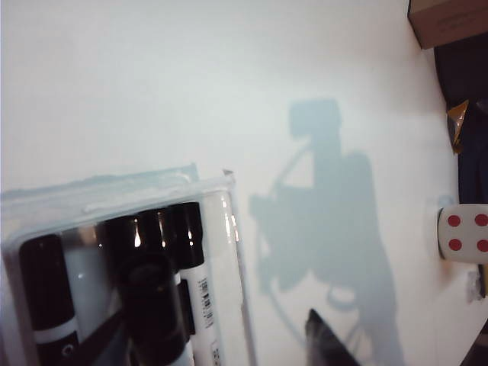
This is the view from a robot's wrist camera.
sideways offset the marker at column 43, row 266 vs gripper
Left by 6 cm.
